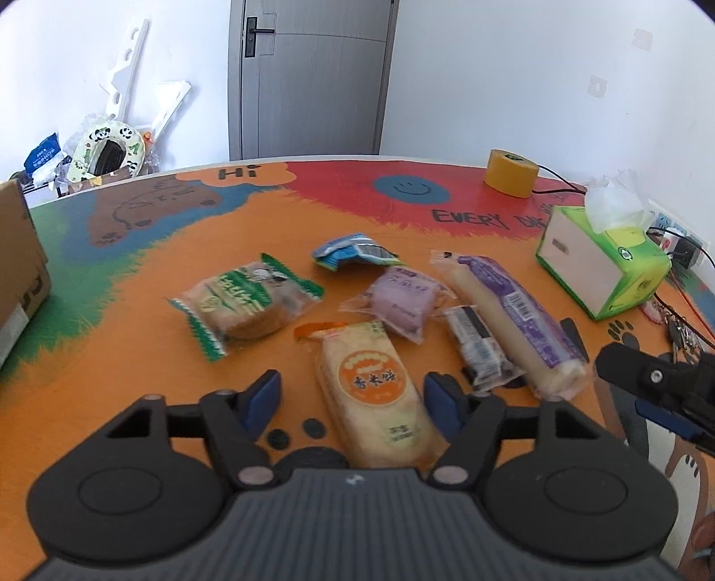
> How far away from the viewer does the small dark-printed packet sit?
17 cm
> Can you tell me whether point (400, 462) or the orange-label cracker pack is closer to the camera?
point (400, 462)
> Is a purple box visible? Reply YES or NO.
NO
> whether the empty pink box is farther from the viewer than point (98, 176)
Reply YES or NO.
no empty pink box visible
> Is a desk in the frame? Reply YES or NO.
YES
